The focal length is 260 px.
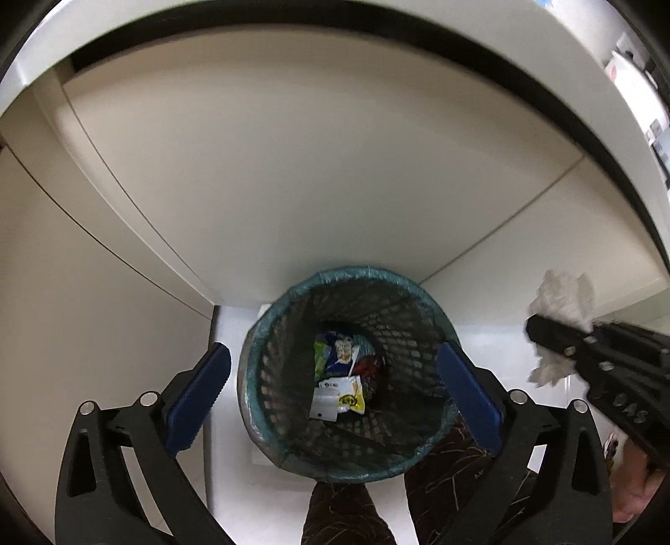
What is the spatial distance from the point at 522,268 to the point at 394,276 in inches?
7.76

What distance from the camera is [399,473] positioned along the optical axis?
24.0 centimetres

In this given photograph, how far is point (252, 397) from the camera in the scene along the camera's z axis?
254 millimetres

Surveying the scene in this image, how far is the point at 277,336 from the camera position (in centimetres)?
31.2

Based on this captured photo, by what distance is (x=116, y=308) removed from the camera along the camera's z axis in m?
0.240

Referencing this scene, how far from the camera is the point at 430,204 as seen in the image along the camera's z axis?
0.204m

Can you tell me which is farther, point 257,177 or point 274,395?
point 274,395

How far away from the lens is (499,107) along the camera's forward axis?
101 mm

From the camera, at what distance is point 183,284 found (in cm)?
45.5

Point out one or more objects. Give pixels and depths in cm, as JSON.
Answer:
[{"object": "bin", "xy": [347, 463], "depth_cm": 25.5}]

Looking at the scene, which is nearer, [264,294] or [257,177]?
[257,177]

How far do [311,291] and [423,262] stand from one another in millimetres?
147

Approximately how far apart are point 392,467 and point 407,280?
24.1cm

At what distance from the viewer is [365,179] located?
18.3cm

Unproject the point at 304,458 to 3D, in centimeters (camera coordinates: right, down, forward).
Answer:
(-3.2, 21.0, 24.1)

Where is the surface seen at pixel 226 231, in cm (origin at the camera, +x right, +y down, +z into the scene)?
(-11.7, -4.9, 26.7)

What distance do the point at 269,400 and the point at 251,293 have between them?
0.879 ft

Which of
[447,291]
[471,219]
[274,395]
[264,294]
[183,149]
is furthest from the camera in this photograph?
[264,294]
